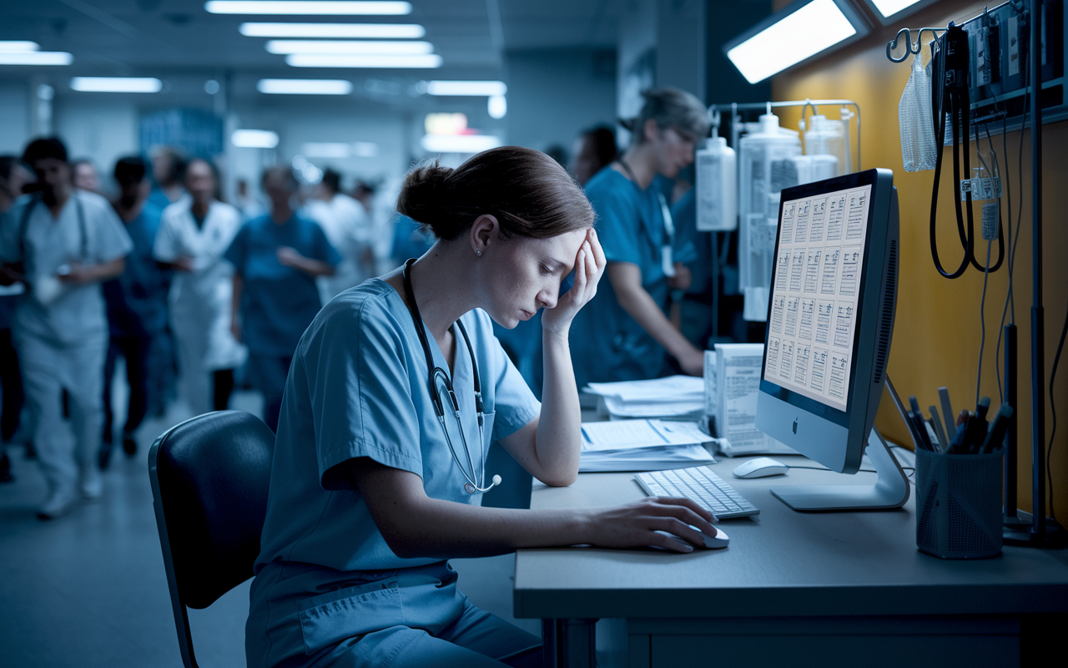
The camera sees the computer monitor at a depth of 1.44 meters.
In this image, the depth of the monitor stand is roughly 1.53 meters.
